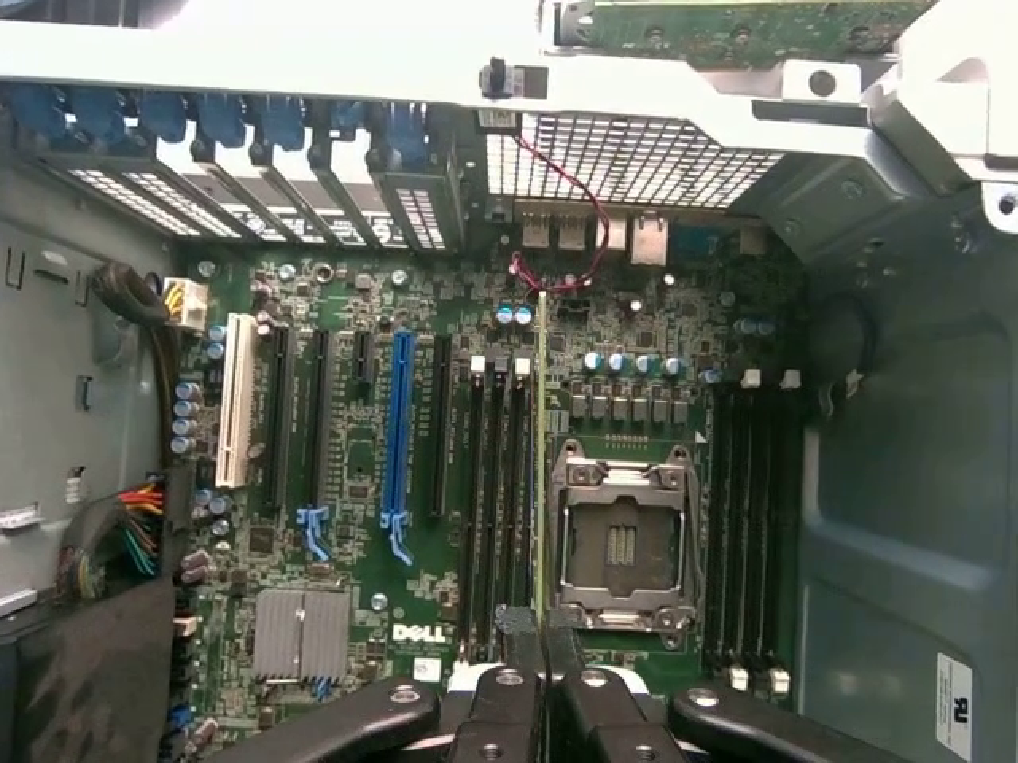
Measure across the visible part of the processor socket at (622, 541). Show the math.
Actual span ≈ 8.3 cm
Edge pixels: (620, 630), (625, 463)
Apparent span = √((625 − 620)² + (630 − 463)²) = 167 px
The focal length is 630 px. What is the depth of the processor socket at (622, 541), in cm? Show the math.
Distance from the camera = focal length × actual span / apparent span = 630 × 8.3 / 167 = 31.3 cm
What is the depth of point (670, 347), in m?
0.323
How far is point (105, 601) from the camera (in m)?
0.241
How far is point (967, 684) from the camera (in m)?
0.204
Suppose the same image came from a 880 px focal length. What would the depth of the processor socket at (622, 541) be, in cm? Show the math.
Distance from the camera = focal length × actual span / apparent span = 880 × 8.3 / 167 = 43.7 cm
